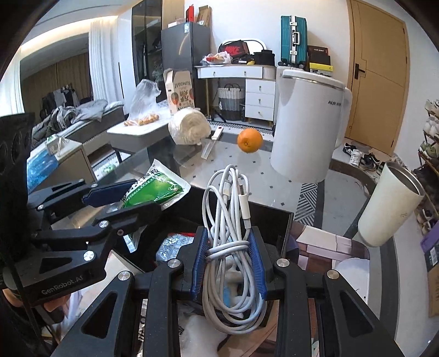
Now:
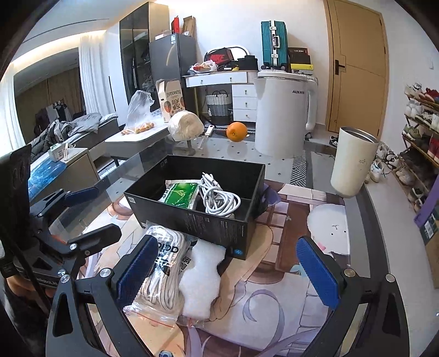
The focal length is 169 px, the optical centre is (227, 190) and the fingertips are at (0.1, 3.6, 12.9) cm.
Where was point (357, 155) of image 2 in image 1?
[399, 207]
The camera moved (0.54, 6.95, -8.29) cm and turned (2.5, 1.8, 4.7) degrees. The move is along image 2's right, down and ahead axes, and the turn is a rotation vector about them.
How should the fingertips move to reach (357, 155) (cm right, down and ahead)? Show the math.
Same point in image 1: (399, 207)
Lens distortion: too large to triangulate
Estimated depth ~ 22.2 cm
Right of the camera ~ 22.2 cm
Down from the camera ~ -5.9 cm
From the fingertips = (right, down, depth) - fingertips = (22.2, -5.9, 22.2) - (0.1, 3.6, 12.9) = (22.1, -9.5, 9.3) cm
Between the fingers? no
